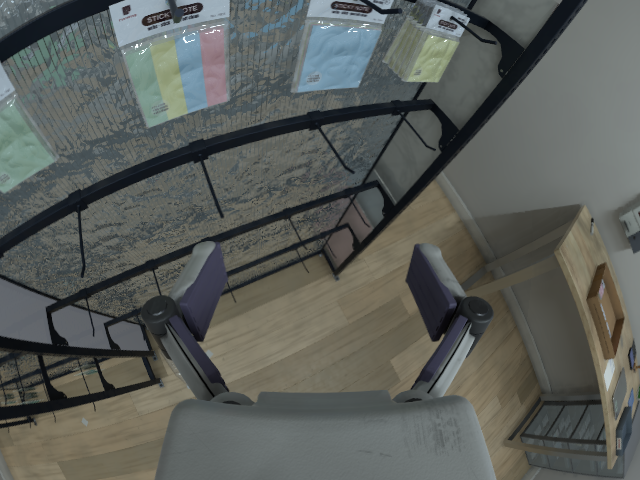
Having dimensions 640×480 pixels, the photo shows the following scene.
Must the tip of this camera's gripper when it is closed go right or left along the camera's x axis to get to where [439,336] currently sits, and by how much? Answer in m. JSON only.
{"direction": "right", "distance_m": 0.053}

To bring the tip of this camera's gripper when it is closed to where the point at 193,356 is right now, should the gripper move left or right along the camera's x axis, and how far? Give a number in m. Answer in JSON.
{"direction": "left", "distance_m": 0.038}

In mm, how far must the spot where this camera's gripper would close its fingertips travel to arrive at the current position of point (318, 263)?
1304

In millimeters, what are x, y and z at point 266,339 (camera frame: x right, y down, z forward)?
(-258, 479, 1228)

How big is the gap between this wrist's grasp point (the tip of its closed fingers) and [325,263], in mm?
1313

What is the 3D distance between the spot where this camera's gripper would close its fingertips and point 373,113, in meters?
0.40

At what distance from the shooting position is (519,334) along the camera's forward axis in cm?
153.9

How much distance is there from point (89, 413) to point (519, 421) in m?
2.71

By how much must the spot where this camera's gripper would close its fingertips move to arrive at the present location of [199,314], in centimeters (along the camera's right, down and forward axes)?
(-4.8, 1.9, -3.6)

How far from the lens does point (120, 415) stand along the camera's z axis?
88.8 centimetres

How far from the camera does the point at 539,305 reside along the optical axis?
1.36 meters

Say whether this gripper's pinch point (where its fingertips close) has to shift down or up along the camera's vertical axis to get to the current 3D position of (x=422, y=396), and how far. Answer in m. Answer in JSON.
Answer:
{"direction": "down", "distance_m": 0.032}

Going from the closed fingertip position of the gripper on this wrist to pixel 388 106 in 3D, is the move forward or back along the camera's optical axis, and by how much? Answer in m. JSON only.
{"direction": "forward", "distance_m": 0.310}

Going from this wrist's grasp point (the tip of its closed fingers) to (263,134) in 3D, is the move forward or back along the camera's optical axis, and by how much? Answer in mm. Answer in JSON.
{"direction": "forward", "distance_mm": 232}

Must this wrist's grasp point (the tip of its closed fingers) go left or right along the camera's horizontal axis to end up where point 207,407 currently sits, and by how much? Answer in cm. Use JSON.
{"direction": "left", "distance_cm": 2.3}

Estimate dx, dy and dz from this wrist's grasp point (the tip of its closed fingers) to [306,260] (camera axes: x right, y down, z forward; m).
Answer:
(-0.070, 0.097, 1.291)

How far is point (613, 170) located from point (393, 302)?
141.3 centimetres

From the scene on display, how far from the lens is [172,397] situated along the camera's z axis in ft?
3.31

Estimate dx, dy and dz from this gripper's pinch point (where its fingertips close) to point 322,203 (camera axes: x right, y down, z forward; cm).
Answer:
(0.8, -10.9, 58.3)

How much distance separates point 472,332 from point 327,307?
1.30m
